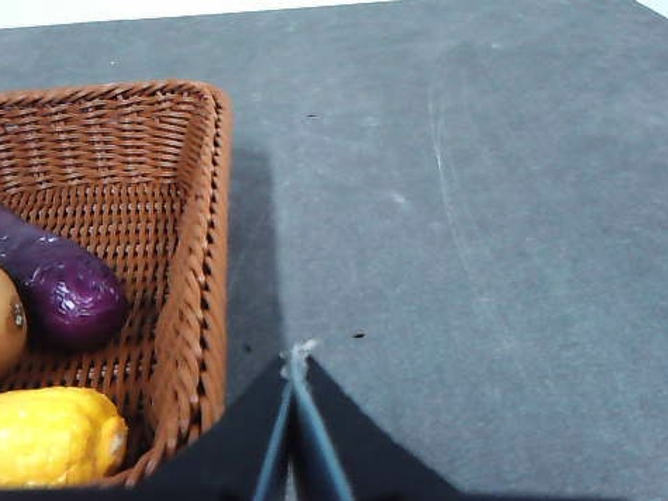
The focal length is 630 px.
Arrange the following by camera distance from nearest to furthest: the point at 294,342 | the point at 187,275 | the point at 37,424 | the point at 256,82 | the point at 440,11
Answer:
the point at 37,424
the point at 187,275
the point at 294,342
the point at 256,82
the point at 440,11

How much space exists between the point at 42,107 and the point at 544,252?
0.30m

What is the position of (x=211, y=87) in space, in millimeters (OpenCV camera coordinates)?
(-72, -96, 370)

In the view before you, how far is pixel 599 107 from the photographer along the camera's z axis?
483 mm

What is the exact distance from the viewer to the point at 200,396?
0.622 feet

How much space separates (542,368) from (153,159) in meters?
0.25

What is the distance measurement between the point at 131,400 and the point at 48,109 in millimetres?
200

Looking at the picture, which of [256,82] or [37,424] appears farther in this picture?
[256,82]

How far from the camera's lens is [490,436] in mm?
256

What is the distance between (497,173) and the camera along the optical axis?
41.2 centimetres

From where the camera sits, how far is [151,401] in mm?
251

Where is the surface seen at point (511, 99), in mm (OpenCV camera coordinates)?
(137, -117, 500)

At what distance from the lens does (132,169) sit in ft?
1.27

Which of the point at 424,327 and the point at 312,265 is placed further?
the point at 312,265

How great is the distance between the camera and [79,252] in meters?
0.26

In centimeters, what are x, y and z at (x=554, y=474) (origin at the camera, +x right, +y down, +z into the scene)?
(8.2, 8.4, 24.3)

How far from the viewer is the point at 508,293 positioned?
0.32 meters

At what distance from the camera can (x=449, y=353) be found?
0.952 ft

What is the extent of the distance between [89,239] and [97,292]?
0.10 metres

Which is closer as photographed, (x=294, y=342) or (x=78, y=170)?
(x=294, y=342)

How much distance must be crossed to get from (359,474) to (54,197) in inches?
13.68

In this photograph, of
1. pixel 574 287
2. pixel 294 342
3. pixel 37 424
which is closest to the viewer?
pixel 37 424

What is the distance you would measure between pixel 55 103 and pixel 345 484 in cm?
34.7
